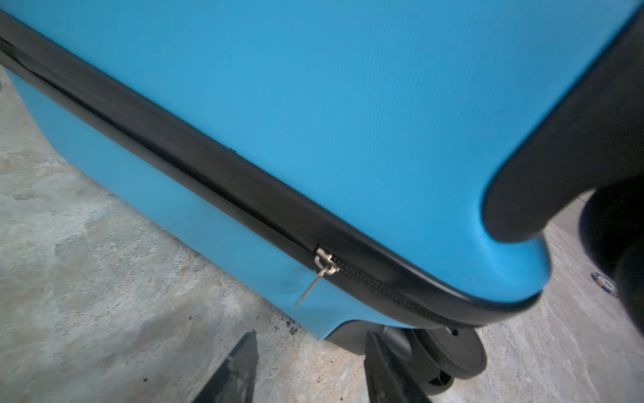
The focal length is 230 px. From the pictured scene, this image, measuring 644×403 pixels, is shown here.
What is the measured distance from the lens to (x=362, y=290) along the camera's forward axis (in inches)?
3.46

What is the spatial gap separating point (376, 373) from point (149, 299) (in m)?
0.16

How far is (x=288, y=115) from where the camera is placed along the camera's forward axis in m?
0.07

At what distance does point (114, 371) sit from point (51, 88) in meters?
0.15

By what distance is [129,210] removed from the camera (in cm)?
20.1

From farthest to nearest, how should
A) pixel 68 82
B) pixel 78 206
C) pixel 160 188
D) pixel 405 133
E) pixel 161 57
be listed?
1. pixel 78 206
2. pixel 160 188
3. pixel 68 82
4. pixel 161 57
5. pixel 405 133

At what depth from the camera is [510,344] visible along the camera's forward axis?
0.739 feet

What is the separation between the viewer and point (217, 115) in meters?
0.08

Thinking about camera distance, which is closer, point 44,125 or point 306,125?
point 306,125

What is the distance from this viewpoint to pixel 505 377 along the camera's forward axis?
0.20 meters

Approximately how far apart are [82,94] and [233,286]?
139 mm

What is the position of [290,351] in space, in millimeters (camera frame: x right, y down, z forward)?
(-16, 94, 162)

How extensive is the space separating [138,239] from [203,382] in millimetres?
118

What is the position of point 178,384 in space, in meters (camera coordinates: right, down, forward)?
(-0.080, 0.096, 0.134)

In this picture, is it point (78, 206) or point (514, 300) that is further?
point (78, 206)

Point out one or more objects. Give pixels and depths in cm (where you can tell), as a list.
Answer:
- zipper slider (325,261): 8.5 cm
- wheel (449,352)

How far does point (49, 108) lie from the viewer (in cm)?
14.4

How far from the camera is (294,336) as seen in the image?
17.0cm
